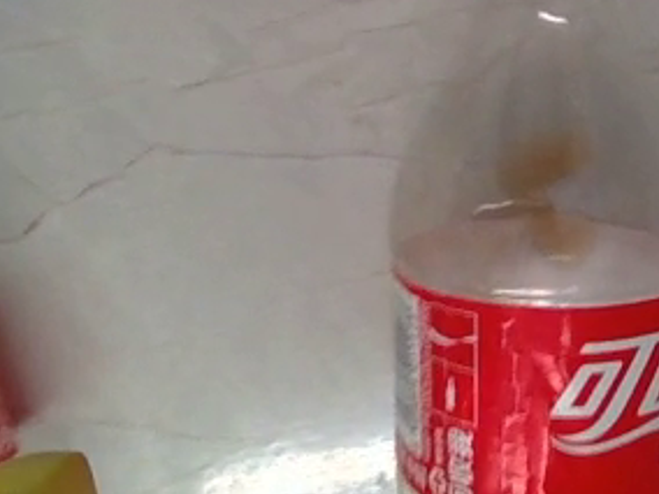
what is distance of the point at (300, 163) to the camera
A rough figure will do. Say it as you would aloud.
Answer:
Twenty-three centimetres.
what is distance of the point at (416, 205) to the camera
A rough figure will do. Say it as you would aloud.
Answer:
Twenty-two centimetres.
what is distance of the point at (70, 471) to the camera
A rough figure will do. Say it as you would aloud.
Answer:
Nine centimetres.
what is distance of the point at (446, 253) to the camera
A rough figure will do. Say it as you would aloud.
Answer:
Seventeen centimetres.
